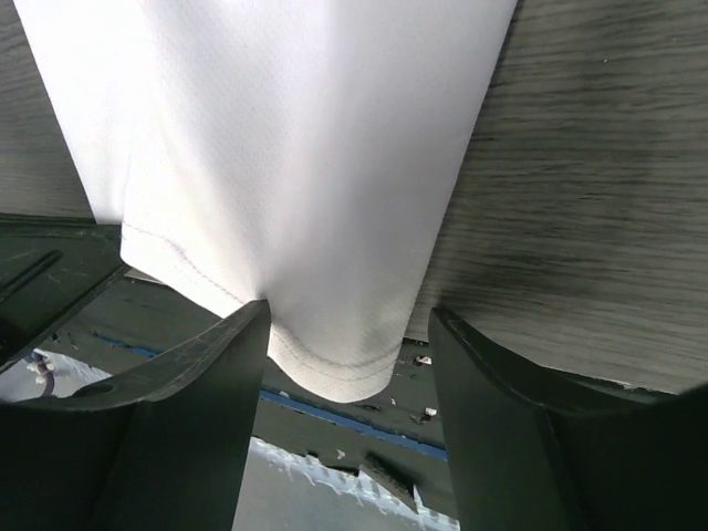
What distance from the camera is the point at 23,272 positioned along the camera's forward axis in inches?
7.07

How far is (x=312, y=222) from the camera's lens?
134 mm

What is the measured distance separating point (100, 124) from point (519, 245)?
156mm

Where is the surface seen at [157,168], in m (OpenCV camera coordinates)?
(-0.070, -0.034, 0.153)

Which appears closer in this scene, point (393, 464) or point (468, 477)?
point (468, 477)

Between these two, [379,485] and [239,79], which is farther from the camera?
[379,485]

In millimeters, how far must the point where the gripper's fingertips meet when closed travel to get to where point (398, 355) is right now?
35

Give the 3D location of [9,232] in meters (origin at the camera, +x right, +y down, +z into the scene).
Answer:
(-0.141, -0.013, 0.175)

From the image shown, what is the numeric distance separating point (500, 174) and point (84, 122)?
0.155 m

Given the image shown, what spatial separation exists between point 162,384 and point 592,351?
0.383 ft

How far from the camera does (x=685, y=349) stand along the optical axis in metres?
0.114

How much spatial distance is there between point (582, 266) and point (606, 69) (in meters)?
0.049

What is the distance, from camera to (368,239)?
129mm

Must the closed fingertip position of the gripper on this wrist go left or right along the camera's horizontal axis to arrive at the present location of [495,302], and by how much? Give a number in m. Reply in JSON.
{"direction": "right", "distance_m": 0.047}

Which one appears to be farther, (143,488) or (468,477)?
(468,477)

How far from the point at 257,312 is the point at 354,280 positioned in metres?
0.032

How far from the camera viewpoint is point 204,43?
12.2 cm

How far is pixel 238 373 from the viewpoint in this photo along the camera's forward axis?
10.9 centimetres

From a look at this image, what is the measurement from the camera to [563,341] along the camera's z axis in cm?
13.1

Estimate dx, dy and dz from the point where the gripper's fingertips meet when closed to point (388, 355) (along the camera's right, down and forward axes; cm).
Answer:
(1.5, 1.5, 0.6)

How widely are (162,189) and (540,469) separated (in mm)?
148

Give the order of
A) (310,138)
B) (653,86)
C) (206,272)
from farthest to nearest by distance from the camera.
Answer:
(206,272), (310,138), (653,86)

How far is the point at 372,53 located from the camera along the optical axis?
0.339ft

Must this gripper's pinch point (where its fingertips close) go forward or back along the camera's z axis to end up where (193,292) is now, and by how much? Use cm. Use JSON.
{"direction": "forward", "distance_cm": 2.6}

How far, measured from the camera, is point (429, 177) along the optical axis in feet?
0.386

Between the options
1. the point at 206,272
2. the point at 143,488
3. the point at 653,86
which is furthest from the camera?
the point at 206,272

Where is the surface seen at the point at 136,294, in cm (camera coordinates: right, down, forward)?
(-12.8, 1.7, 25.2)
